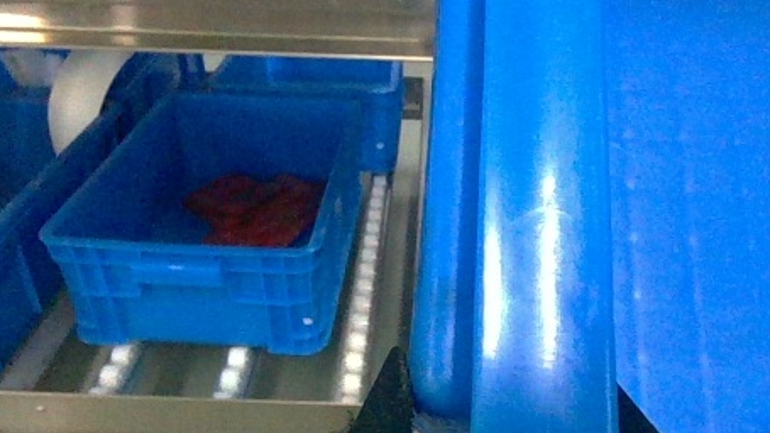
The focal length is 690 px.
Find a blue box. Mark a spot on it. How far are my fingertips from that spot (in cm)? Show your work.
Where the fingertips would meet: at (498, 372), depth ≈ 10.0 cm
Blue box: at (143, 278), depth ≈ 77.6 cm
Ahead = object depth − fingertip depth = 77.6 − 10.0 = 67.6 cm
Right of the fingertips ≈ -34.6 cm
Down from the fingertips ≈ 4.6 cm
Straight-line distance = √(ahead² + right² + down²) = √(67.6² + (-34.6)² + 4.6²) = 76.1 cm
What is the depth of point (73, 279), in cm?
78.2
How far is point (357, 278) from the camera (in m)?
0.971
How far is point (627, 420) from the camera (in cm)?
7.7
